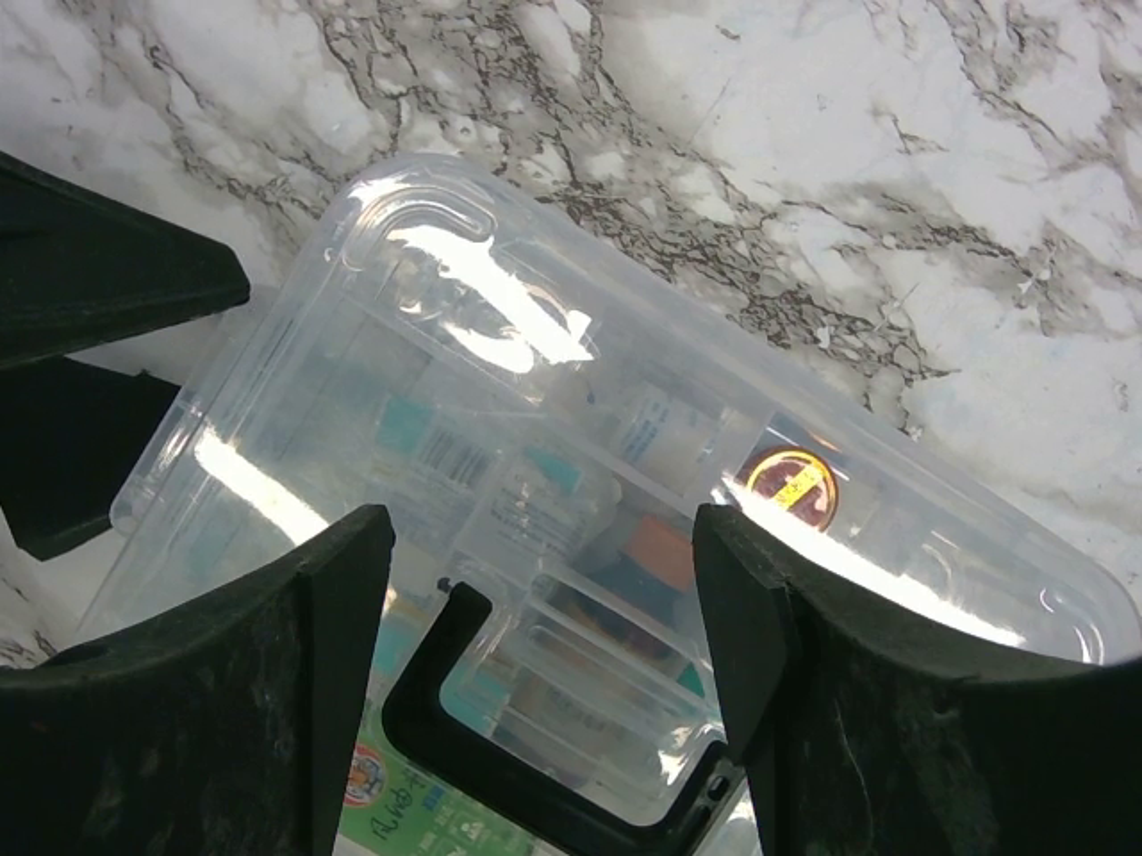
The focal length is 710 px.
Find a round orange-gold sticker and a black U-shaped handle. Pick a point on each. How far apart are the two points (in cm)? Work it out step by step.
Round orange-gold sticker: pixel (791, 477), depth ≈ 16.2 cm
Black U-shaped handle: pixel (422, 730), depth ≈ 15.7 cm
Gap in the image plane ≈ 10.2 cm
Depth gap = 16.2 - 15.7 = 0.5 cm
Straight-line distance = sqrt(gap in the image plane^2 + depth gap^2) = sqrt(10.2^2 + 0.5^2) = 10.2 cm
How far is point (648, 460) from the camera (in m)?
0.158
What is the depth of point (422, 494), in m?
0.156
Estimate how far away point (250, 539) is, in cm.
15.7
